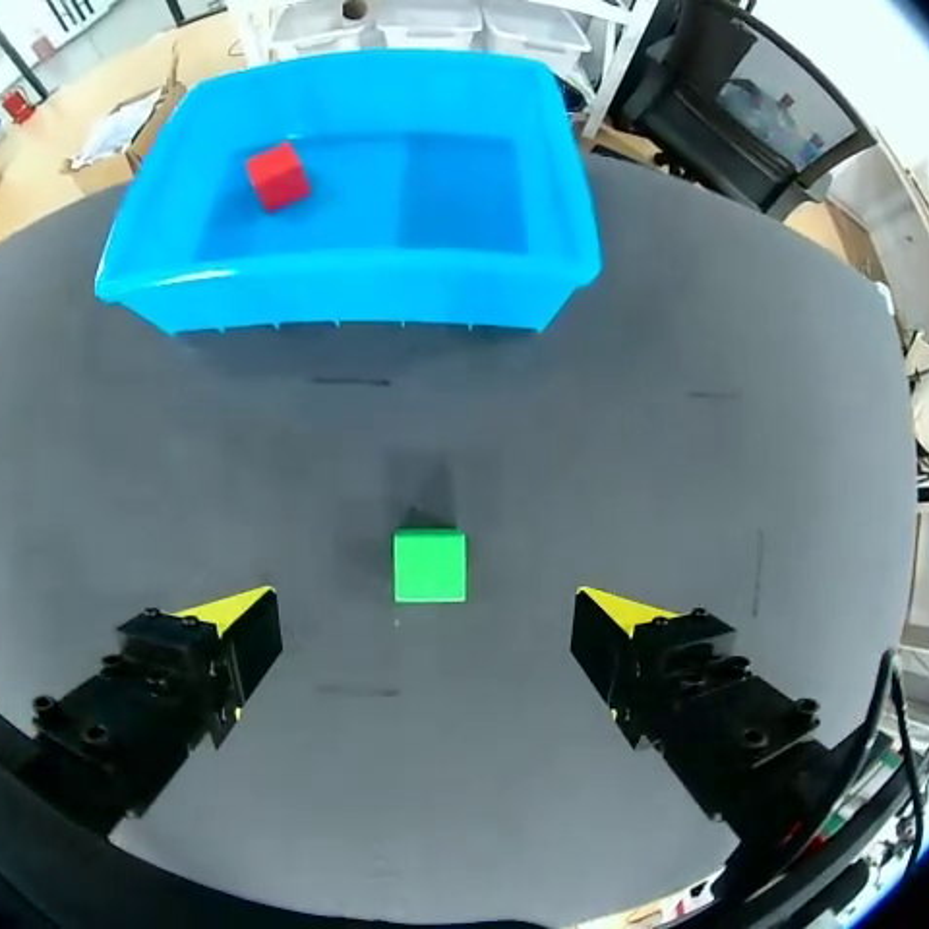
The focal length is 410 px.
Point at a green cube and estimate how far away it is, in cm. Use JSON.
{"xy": [430, 556], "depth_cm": 16.2}
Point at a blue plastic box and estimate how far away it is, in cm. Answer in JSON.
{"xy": [448, 211], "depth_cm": 20.8}
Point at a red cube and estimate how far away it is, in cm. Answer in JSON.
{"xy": [275, 173], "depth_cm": 17.6}
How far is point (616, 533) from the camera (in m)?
0.196
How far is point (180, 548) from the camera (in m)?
0.183
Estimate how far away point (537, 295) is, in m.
0.161
